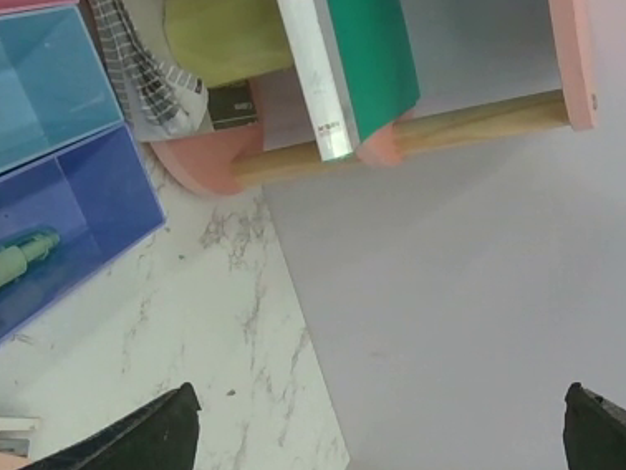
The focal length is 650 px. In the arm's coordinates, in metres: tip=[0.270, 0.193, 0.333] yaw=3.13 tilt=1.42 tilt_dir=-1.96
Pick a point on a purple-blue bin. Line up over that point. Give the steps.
Purple-blue bin: pixel (106, 196)
Going straight down, the gripper lands: left of the picture
Offset right in the picture ≈ 0.171 m
Offset up in the picture ≈ 0.192 m
Picture right, in the arm's axes = (cos(yaw), sin(yaw)) = (cos(3.13), sin(3.13)) = (-1.000, 0.012)
Picture up, in the arm's axes = (-sin(yaw), cos(yaw)) = (-0.012, -1.000)
Move = offset right * picture right + offset up * picture up = 0.171 * (-1.000, 0.012) + 0.192 * (-0.012, -1.000) = (-0.173, -0.190) m
Goal = tip + move = (0.270, 0.193) + (-0.173, -0.190) = (0.097, 0.003) m
Distance to move = sqrt((-0.173)^2 + (-0.190)^2) = 0.257 m
Lined up before moving (within 0.02 m)? 0.257 >= 0.02, so no
